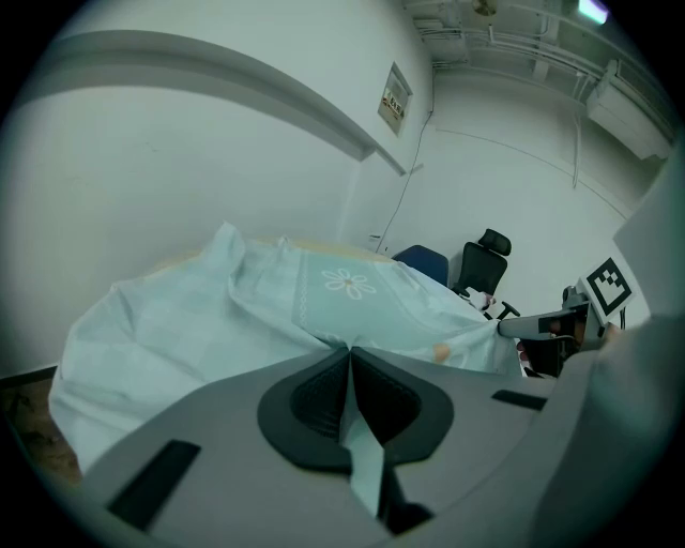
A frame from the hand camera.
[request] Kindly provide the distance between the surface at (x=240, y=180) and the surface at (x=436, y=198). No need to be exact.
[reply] 1.7 m
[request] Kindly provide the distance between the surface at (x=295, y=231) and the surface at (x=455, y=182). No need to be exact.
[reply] 1.6 m
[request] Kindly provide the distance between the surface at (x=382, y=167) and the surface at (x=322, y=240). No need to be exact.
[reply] 0.9 m
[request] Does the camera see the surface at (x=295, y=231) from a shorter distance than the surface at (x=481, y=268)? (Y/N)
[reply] Y
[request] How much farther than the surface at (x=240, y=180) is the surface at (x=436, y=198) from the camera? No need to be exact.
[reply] 0.8 m
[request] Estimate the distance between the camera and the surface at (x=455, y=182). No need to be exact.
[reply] 1.3 m
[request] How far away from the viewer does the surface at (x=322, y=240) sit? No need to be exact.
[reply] 1.3 m
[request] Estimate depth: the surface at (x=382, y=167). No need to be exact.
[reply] 1.3 m
